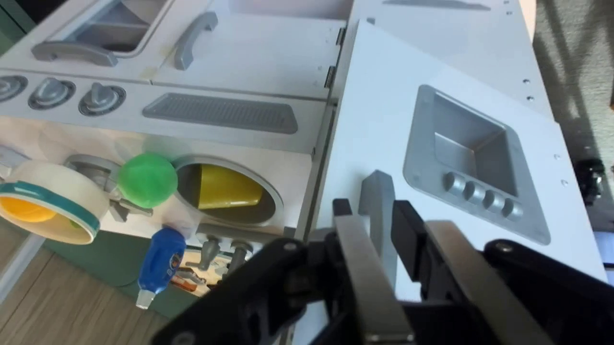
Hey, which is nearer the camera, the spot at (x=330, y=258) or the spot at (x=326, y=40)? Use a full sentence.

Between the spot at (x=330, y=258) and the spot at (x=326, y=40), the one closer to the camera is the spot at (x=330, y=258).

Need to know how much deeper the spot at (x=413, y=238) is than the spot at (x=251, y=264). (Unit: centimetres) Round it. Use a full sentence.

Compared with the spot at (x=251, y=264), the spot at (x=413, y=238) is farther from the lens by 4 cm.

How far from the camera would you say the spot at (x=253, y=87) is, in centimetres? Round it. Tell me briefly.

The spot at (x=253, y=87) is at a depth of 46 cm.

I'd like the distance from the camera to the spot at (x=229, y=69). (Unit: centimetres) Round it. Use a full sentence.

From the lens, the spot at (x=229, y=69) is about 48 cm away.

Tell me the distance from the camera to the spot at (x=277, y=127). (Unit: centimetres) Round it. Use a full sentence.

The photo places the spot at (x=277, y=127) at a depth of 40 cm.

